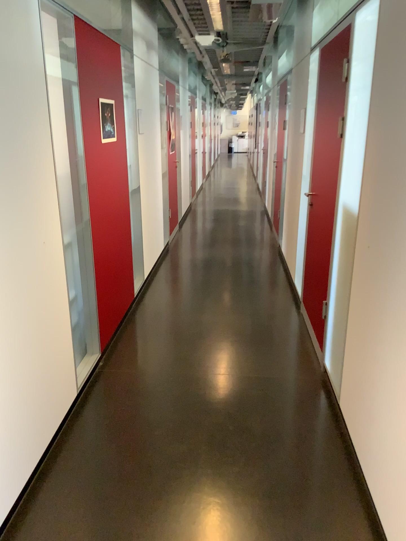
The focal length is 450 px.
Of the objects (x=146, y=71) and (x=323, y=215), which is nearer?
(x=323, y=215)

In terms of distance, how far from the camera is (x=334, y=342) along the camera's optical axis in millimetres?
2668

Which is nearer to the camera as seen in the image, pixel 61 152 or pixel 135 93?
pixel 61 152

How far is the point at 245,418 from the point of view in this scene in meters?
2.51

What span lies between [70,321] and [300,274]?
2.22 metres

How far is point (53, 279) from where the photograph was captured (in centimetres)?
219

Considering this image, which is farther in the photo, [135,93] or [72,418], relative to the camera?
[135,93]

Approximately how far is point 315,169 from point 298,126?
3.24ft

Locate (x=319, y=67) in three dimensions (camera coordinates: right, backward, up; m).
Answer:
(0.89, -3.41, 1.50)

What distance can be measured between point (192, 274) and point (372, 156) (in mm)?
3067

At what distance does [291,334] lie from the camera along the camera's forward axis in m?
3.50

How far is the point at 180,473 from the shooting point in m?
2.10

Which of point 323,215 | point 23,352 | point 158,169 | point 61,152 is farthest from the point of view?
point 158,169

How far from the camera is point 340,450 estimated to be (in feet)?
7.46

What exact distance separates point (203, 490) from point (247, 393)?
0.81 metres

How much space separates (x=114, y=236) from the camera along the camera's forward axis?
11.0 ft

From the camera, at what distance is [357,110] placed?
2.30 metres

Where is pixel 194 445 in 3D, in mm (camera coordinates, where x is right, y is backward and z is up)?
(-39, -2289, -925)

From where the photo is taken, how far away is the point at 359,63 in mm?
2256

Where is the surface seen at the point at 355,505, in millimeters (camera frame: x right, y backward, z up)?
(657, -1926, -1032)

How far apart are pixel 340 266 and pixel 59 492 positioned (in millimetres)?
1835

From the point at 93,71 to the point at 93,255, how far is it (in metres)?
1.16

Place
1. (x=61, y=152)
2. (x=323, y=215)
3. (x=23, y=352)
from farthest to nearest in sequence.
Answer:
(x=323, y=215), (x=61, y=152), (x=23, y=352)
